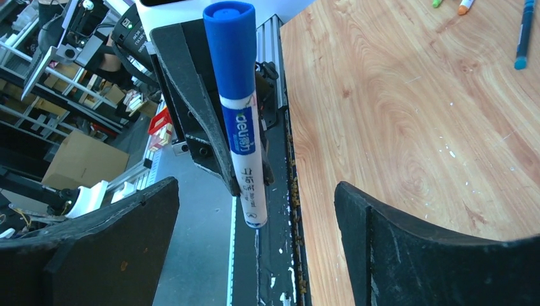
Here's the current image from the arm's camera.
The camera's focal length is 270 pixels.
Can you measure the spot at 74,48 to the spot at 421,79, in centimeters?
89.9
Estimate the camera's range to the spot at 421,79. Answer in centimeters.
38.2
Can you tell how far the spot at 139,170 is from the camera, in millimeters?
859
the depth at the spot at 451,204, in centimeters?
29.2
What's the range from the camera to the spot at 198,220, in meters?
0.567
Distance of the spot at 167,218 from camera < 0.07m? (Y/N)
N
